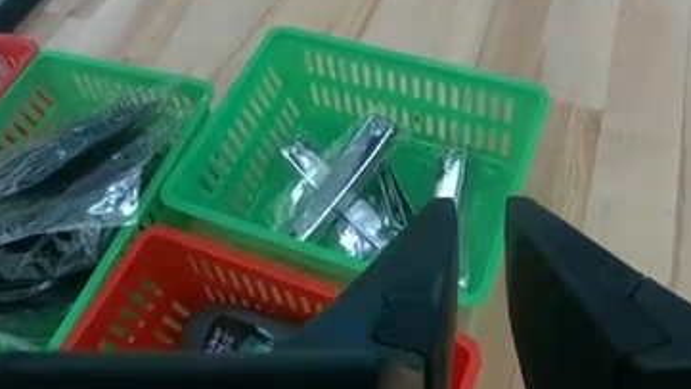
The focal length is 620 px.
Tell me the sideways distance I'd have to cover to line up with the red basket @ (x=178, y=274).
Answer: Left: 12.3 cm.
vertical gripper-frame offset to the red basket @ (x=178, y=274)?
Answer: Down: 10.7 cm.
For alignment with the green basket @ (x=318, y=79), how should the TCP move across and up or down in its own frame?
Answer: Left: 7.3 cm / down: 4.5 cm.
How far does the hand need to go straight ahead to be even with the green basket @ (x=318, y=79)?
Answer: Roughly 23.1 cm.
